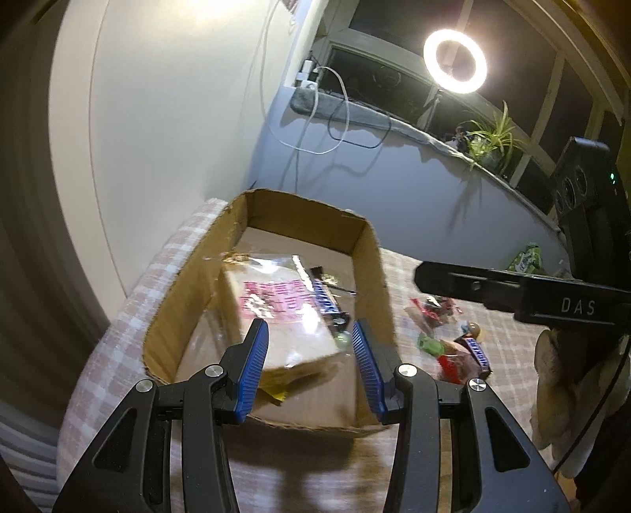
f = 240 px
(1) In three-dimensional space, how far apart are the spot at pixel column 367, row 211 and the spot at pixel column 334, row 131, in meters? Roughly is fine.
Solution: 0.29
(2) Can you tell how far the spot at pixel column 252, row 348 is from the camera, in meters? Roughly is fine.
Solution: 0.09
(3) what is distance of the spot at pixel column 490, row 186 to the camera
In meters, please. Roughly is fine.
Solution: 0.67
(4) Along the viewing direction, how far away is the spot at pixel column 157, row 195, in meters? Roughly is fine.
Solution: 0.23
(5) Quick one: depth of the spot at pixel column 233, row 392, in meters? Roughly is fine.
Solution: 0.07
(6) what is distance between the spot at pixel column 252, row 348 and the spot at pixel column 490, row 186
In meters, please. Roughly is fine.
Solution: 0.93
